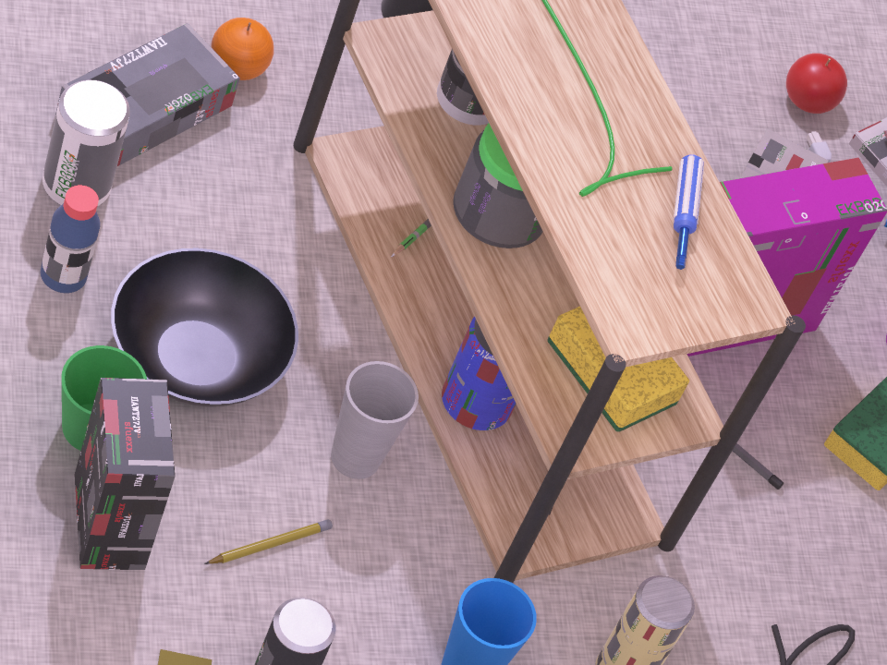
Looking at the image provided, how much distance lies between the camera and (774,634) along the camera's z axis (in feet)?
8.857

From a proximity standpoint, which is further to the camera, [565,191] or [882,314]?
[882,314]

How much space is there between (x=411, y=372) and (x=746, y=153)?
0.496 m

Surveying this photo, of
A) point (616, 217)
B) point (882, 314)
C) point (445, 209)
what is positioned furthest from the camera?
point (882, 314)

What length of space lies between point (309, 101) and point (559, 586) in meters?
0.537

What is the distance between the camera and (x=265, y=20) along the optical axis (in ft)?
9.792

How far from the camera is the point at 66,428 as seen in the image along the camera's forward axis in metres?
2.622

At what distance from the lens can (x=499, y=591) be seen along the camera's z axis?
2.548 metres

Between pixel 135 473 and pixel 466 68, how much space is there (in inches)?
17.72

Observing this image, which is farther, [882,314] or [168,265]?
[882,314]

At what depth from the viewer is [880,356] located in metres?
2.928

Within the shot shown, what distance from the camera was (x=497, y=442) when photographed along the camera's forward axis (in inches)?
107.84

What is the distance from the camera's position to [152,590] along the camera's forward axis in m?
2.570

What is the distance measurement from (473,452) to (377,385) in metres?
0.129

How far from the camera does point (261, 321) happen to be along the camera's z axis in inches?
107.90

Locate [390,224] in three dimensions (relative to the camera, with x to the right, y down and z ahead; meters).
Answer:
(-0.052, -0.105, 2.858)

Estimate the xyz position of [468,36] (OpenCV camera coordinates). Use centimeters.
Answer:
(2.2, -25.7, 254.7)
